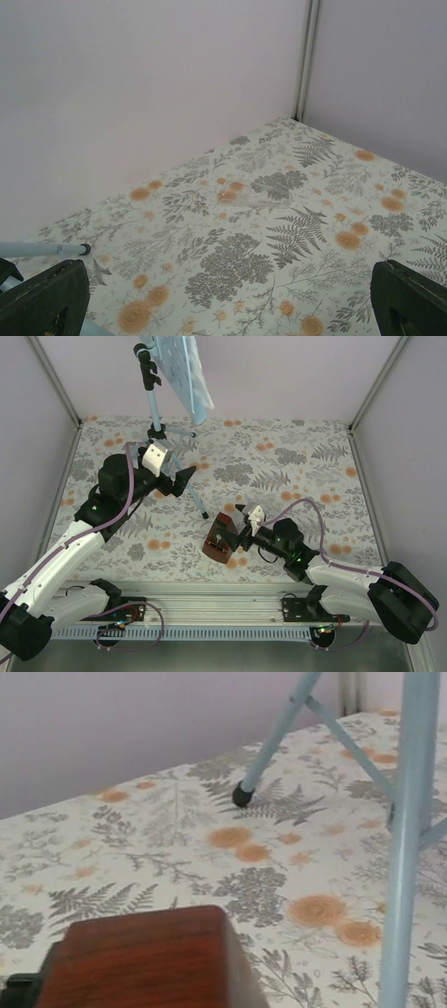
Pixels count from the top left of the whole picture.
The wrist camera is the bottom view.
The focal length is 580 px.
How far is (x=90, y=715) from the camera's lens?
2.324 feet

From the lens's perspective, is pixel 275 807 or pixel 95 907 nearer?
pixel 95 907

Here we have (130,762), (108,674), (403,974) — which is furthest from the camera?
(130,762)

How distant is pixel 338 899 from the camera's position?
42.9cm

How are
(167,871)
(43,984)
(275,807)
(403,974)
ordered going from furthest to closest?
1. (275,807)
2. (167,871)
3. (403,974)
4. (43,984)

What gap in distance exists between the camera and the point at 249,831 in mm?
548

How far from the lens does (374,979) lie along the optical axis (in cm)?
34.7

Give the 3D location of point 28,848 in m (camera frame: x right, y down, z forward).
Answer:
(-0.183, 0.010, 0.574)

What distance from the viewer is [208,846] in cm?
53.2

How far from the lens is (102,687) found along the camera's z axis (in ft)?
2.31

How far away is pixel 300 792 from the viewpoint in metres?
0.61

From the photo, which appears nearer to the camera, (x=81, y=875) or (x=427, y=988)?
(x=427, y=988)

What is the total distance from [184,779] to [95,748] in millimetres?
120

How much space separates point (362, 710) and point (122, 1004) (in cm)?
87.1

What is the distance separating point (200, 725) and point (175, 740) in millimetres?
40

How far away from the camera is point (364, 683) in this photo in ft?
2.83

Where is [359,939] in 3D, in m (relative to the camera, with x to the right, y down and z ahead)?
(0.093, 0.068, 0.383)

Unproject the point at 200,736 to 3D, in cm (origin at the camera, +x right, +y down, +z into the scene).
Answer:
(-2.7, -13.3, 78.4)

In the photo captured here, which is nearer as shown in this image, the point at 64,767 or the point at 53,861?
the point at 53,861

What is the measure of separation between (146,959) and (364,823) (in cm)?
47.7

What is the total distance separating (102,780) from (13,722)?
0.12 meters

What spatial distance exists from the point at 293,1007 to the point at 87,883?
23.4 centimetres

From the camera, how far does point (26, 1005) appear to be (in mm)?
78
